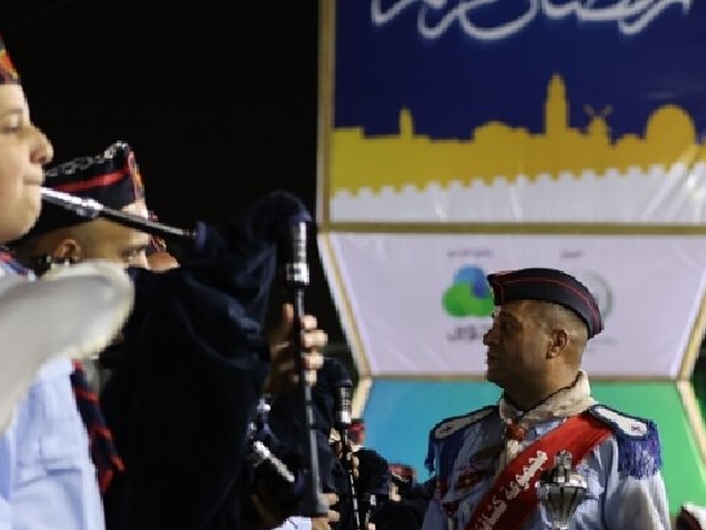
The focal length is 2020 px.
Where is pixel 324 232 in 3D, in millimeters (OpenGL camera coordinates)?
(-171, 191, -12138)

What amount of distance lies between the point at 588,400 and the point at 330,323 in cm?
1557

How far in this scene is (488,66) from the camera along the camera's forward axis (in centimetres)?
1220

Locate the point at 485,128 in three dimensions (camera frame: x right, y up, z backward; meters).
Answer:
(0.79, 0.82, -12.11)

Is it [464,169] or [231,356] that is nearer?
[231,356]

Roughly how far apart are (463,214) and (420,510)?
497 cm

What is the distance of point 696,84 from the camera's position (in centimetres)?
1203

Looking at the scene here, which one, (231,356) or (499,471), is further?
(499,471)

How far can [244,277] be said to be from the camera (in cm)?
319

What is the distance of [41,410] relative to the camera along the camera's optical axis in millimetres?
2874

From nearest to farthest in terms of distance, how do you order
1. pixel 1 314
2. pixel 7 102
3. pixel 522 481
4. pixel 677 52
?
1. pixel 1 314
2. pixel 7 102
3. pixel 522 481
4. pixel 677 52

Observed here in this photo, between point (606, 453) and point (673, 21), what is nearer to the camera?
point (606, 453)

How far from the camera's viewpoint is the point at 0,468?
278 cm

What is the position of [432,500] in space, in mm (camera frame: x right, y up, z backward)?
(223, -669, -5728)

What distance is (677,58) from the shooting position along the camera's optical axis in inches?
474

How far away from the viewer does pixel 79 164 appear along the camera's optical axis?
13.3ft

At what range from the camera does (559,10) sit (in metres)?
12.2

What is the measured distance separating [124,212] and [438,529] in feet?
6.99

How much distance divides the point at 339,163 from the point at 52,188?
824 centimetres

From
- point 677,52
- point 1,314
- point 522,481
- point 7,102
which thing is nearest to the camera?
point 1,314

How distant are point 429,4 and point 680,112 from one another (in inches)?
65.0

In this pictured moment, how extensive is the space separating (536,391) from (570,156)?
21.6 feet

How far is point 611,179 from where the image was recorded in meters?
11.9
